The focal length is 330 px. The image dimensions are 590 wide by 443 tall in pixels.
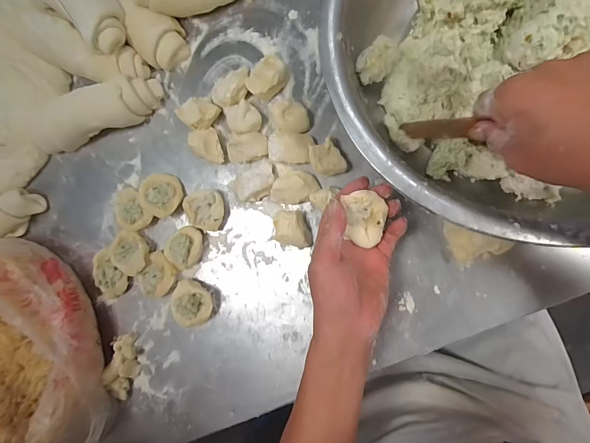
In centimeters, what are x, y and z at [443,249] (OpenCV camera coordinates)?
(17.1, 3.3, 37.6)

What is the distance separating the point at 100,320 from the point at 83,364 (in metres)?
0.063

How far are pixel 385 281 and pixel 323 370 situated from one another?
10.6 centimetres

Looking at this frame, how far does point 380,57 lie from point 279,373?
14.90 inches

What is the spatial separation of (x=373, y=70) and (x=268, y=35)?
166 millimetres

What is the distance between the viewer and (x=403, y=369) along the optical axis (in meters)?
0.518

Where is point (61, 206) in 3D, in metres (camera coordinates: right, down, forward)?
(-0.336, -0.022, 0.471)

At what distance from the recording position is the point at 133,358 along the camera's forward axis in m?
0.436

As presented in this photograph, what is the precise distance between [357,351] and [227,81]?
1.118 ft

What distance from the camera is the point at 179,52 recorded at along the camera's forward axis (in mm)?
428

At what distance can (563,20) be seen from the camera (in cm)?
29.8

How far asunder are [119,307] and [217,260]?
15.7 cm

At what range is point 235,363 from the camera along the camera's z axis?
0.419 metres

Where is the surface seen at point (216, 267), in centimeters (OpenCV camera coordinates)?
(-10.4, 6.1, 43.3)

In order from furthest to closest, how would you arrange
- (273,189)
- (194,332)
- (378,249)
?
(194,332) > (273,189) > (378,249)

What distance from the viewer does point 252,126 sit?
1.323 ft

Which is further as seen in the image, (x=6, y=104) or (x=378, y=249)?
(x=6, y=104)

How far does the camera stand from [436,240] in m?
0.379

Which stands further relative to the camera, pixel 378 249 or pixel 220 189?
pixel 220 189

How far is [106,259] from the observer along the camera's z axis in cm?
43.3

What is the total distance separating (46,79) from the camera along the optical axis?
17.25 inches

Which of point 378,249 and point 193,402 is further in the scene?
point 193,402

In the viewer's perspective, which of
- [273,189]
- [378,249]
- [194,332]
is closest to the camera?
[378,249]
